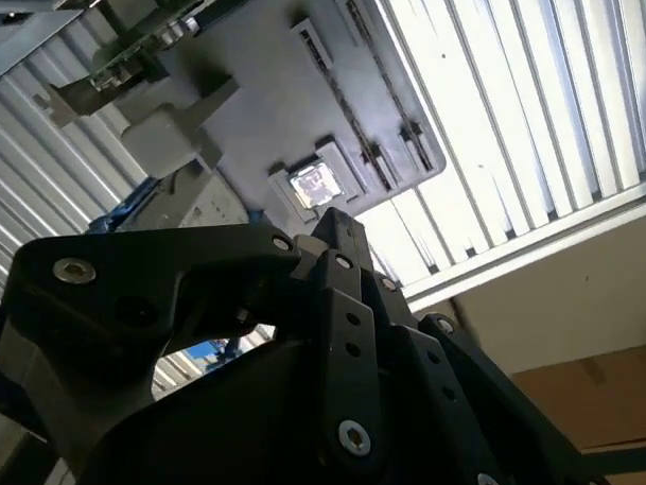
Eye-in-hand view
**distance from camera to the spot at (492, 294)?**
99.4 cm

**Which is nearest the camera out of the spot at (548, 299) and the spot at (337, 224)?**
the spot at (337, 224)

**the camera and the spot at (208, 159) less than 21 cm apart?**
no

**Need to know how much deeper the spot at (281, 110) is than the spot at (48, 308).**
26.6 cm

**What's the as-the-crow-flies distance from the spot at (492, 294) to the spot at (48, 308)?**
103.7 cm

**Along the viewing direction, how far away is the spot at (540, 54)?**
31.5 cm

